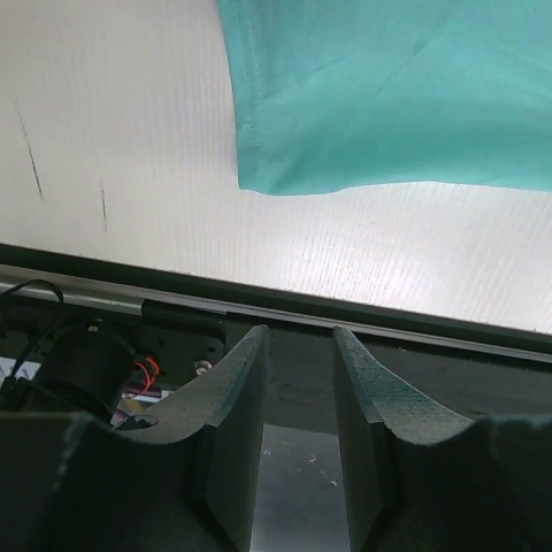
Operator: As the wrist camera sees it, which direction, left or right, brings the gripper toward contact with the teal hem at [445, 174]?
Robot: right
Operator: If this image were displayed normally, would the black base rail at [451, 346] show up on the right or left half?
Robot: right
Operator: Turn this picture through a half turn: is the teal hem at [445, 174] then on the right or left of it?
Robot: left
